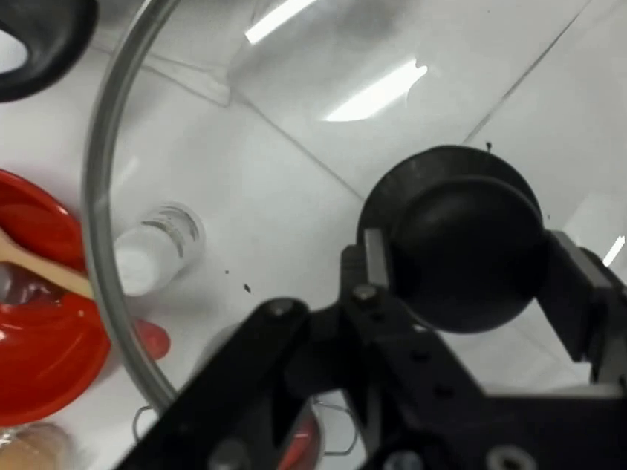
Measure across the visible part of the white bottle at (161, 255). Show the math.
True size: about 3.6 cm
Endpoints: (136, 223), (176, 275)
Size in the image = sqrt((176 - 136)^2 + (275 - 223)^2) = 66 px
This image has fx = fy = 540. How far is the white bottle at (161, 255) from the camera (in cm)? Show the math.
Distance from the camera = focal length * true size / size in the image = 540 * 3.6 / 66 = 29.5 cm
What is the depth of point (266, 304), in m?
0.118
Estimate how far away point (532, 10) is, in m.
0.325
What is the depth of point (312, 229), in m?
0.356
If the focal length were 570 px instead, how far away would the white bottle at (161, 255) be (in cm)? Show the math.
Distance from the camera = focal length * true size / size in the image = 570 * 3.6 / 66 = 31.1 cm
